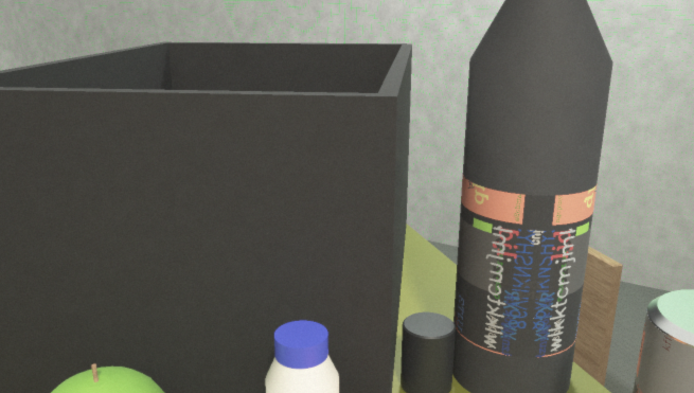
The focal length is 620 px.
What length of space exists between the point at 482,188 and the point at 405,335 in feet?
0.39

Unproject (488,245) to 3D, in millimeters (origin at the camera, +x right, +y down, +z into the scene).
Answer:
(93, 32, 409)

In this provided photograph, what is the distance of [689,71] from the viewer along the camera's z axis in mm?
2319

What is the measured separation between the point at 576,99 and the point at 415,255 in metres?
0.35

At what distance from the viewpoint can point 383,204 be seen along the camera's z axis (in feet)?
1.19

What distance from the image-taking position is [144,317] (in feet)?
1.33

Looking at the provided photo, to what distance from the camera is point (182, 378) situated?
1.363 ft

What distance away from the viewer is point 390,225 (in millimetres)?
364

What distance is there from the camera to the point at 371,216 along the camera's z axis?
0.36 m

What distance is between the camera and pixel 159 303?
400 mm

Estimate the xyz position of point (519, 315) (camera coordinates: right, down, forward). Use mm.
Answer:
(114, 79, 412)

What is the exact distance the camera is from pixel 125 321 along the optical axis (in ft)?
1.33

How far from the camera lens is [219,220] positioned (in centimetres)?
37.7

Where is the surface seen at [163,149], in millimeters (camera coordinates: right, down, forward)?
(-108, -27, 367)
